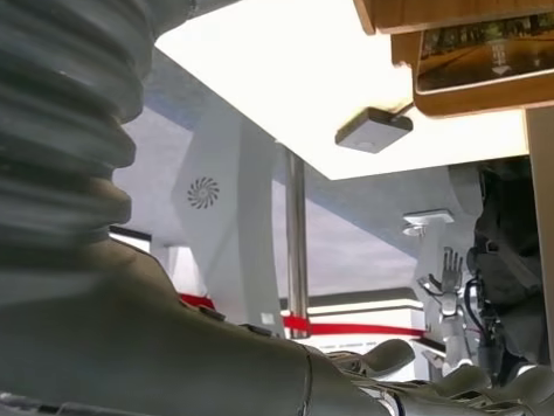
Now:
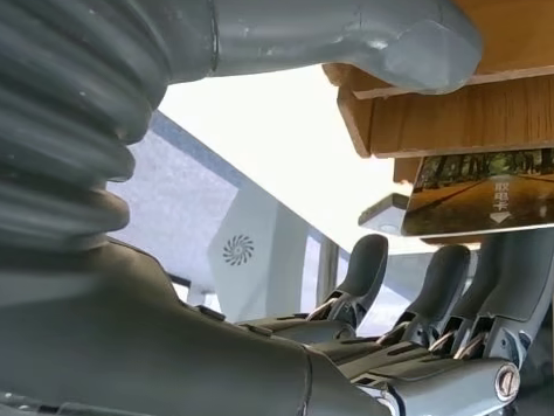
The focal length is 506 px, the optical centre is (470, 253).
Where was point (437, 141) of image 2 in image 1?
[436, 13]
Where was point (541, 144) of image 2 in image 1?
[529, 10]
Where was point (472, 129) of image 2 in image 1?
[467, 0]
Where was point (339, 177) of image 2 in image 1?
[315, 92]
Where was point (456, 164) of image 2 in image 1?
[454, 34]
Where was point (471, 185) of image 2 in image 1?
[471, 49]
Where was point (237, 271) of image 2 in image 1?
[204, 215]
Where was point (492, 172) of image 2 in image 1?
[488, 38]
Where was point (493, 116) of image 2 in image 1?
out of view
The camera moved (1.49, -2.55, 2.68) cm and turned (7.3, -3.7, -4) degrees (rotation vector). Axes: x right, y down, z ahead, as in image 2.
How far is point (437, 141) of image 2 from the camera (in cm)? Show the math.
In image 1: (436, 13)
Lens distortion: small
Without the rotation = (436, 13) rotated by (-7.3, 3.7, 4) degrees = (483, 88)
Disparity in y = 88 - 141 = -53 px
Pixels from centre = 88 - 253 = -165 px
Depth = (focal length × move down - pixels from centre × move ahead) / disparity = (506 × (-2.55) - (-165) × 2.68) / (-53) = (-1290.3 - (-442.2)) / (-53) = -848.1 / (-53) = 16.0 cm
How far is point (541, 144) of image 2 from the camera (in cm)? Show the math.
In image 1: (529, 10)
Lens distortion: small
Without the rotation = (529, 10) rotated by (-7.3, 3.7, 4) degrees = (573, 89)
Disparity in y = 89 - 144 = -55 px
Pixels from centre = 89 - 253 = -164 px
Depth = (focal length × move down - pixels from centre × move ahead) / disparity = (506 × (-2.55) - (-164) × 2.68) / (-55) = (-1290.3 - (-439.52)) / (-55) = -850.78 / (-55) = 15.5 cm
